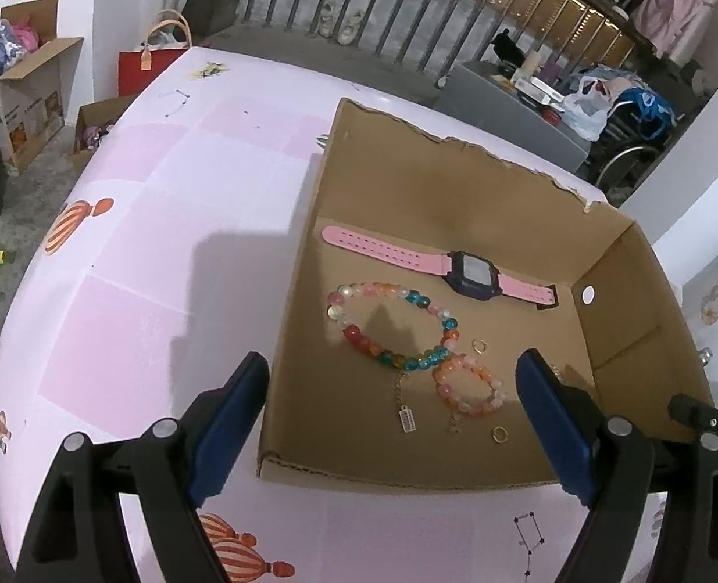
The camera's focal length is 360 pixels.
The surface at <219, 294> is at a depth of 23.5 cm.
In camera coordinates, the surface at <575, 334> has a depth of 31.5 cm.
From the surface at <438, 510> to the surface at <395, 47> it is 230.3 cm.
distance from the surface at <637, 341> to the surface at <575, 334> is roughly 7.3 cm
Weighing the surface at <637, 341> against the surface at <270, 135> for camera distance, the nearer is the surface at <637, 341>.
Of the surface at <438, 510> and the surface at <566, 13>, nearest the camera position is the surface at <438, 510>.
The range from the camera to the surface at <395, 47> is 181.4 cm.
